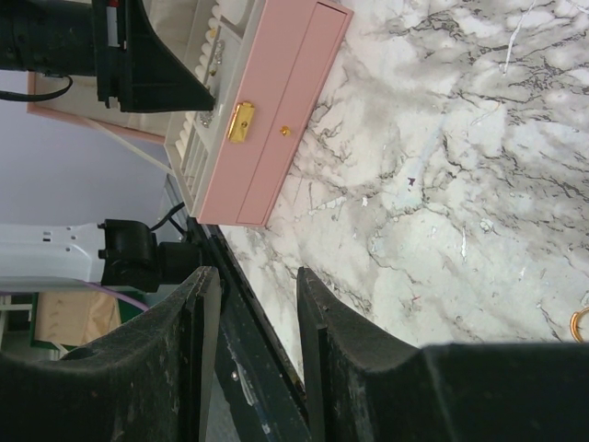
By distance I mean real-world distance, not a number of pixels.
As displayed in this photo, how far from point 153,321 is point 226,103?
0.28 m

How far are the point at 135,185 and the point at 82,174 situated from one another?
10.1 centimetres

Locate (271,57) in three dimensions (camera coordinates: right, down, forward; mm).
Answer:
(-19, -135, 330)

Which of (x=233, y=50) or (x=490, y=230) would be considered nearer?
(x=490, y=230)

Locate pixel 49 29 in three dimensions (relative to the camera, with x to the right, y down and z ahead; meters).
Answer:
(-0.185, -0.144, 0.289)

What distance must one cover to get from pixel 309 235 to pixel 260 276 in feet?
0.34

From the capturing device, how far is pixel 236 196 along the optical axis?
0.40 m

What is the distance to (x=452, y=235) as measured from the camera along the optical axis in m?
0.25

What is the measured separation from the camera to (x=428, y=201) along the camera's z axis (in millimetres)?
262

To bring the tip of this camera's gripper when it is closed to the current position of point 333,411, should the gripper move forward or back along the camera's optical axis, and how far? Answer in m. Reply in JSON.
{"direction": "back", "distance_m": 0.089}

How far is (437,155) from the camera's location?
0.26 meters

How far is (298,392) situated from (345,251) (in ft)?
0.50

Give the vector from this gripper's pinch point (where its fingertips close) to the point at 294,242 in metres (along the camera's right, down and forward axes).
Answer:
(0.014, 0.001, 0.244)

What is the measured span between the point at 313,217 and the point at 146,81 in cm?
18.9

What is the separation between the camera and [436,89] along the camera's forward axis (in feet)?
0.86

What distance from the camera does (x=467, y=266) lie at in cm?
23.6

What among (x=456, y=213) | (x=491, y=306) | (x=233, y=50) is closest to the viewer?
(x=491, y=306)

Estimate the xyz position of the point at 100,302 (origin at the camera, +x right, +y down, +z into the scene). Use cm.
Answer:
(-45.9, 19.3, 91.4)

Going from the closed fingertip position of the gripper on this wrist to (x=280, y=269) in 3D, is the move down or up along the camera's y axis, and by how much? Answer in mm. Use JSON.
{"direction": "down", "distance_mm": 30}

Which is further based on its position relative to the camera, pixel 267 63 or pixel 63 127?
pixel 63 127

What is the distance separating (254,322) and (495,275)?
289mm

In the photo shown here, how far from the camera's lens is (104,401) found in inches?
1.89

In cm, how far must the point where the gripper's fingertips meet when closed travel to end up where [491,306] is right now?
14.4

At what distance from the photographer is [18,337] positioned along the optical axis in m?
2.41

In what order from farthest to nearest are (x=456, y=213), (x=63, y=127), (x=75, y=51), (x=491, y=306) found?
1. (x=63, y=127)
2. (x=75, y=51)
3. (x=456, y=213)
4. (x=491, y=306)

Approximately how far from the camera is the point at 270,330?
1.402ft

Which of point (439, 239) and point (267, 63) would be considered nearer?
point (439, 239)
